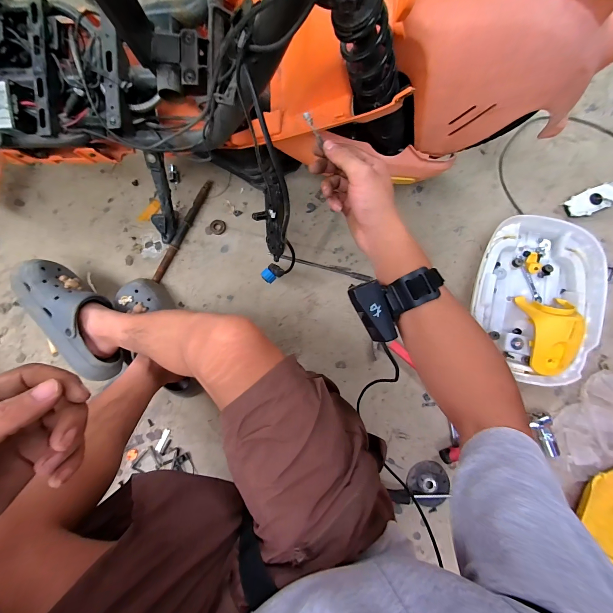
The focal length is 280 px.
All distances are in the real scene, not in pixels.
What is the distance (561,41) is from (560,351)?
1.743 ft

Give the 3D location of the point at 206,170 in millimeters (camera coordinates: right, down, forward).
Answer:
(-241, -329, 669)

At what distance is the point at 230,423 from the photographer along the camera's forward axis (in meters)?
0.326

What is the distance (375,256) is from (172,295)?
497 millimetres

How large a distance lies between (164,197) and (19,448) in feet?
1.713

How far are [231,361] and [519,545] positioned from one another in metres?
0.273

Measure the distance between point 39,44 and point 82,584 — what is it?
2.329 feet

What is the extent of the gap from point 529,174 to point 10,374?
96.6 cm

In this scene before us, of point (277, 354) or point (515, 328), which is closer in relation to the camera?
point (277, 354)

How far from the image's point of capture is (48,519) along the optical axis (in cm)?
28.8

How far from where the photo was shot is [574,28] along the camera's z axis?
282mm

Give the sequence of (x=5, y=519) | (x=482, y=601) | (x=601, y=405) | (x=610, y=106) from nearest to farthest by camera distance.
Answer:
(x=482, y=601) → (x=5, y=519) → (x=601, y=405) → (x=610, y=106)

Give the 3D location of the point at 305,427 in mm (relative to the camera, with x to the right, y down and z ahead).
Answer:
(-1, 144, 327)

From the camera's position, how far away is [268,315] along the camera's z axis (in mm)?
625

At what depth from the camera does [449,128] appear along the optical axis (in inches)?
14.80

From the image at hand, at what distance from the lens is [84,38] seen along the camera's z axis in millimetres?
433

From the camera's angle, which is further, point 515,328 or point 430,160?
point 515,328

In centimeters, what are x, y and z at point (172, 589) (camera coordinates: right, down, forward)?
(-14.6, 30.9, 30.2)

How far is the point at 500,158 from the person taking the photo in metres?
0.677

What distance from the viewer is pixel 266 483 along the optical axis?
310 millimetres

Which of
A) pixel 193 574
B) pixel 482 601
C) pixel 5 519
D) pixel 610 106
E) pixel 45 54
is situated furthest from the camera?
pixel 610 106

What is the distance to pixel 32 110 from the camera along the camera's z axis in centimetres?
43.7

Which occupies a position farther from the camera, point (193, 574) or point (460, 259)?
point (460, 259)
